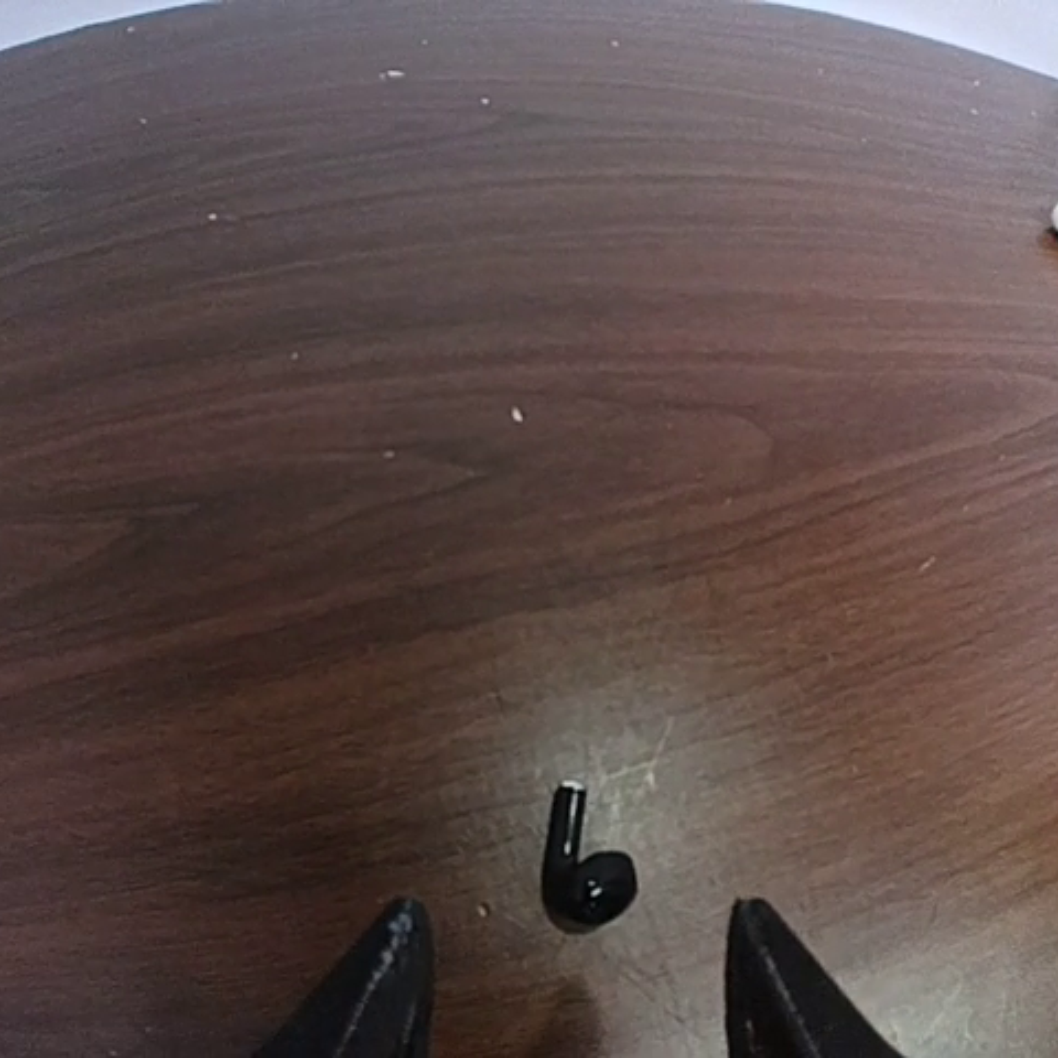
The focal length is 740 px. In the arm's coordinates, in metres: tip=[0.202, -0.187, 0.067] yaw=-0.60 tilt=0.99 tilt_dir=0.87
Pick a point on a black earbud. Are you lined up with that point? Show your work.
Black earbud: pixel (589, 891)
Going straight down, the gripper lands at: (534, 945)
Offset right in the picture ≈ 0.009 m
Offset up in the picture ≈ 0.011 m
Picture right, in the arm's axes = (cos(yaw), sin(yaw)) = (cos(-0.60), sin(-0.60)) = (0.825, -0.565)
Picture up, in the arm's axes = (-sin(yaw), cos(yaw)) = (0.565, 0.825)
Move = offset right × picture right + offset up × picture up = 0.009 × (0.825, -0.565) + 0.011 × (0.565, 0.825) = (0.014, 0.004) m
Goal = tip + move = (0.202, -0.187) + (0.014, 0.004) = (0.216, -0.183) m
Distance to move = √(0.014² + 0.004²) = 0.015 m
Lined up (within 0.02 m)? 0.015 < 0.02, so yes
